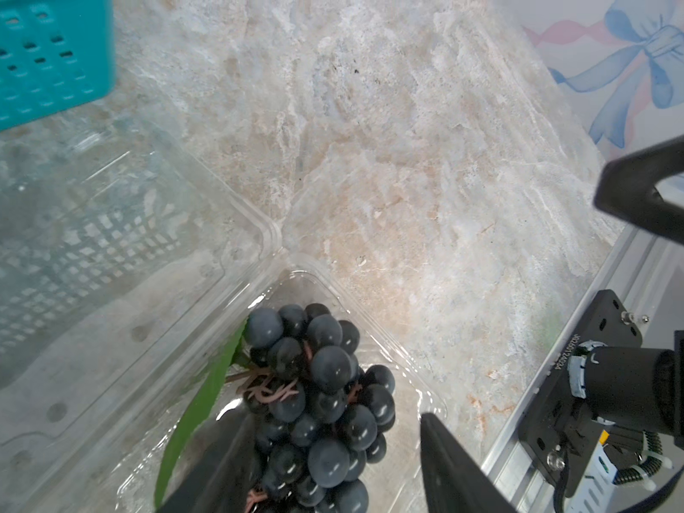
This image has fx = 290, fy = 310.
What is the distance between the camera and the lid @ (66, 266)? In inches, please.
6.4 inches
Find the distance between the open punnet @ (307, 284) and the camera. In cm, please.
21.0 centimeters
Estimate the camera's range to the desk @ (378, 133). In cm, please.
26.1 centimeters
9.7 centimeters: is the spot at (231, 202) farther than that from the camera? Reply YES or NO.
YES
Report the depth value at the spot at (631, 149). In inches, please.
16.0 inches
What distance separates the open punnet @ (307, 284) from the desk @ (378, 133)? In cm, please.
14.6 centimeters
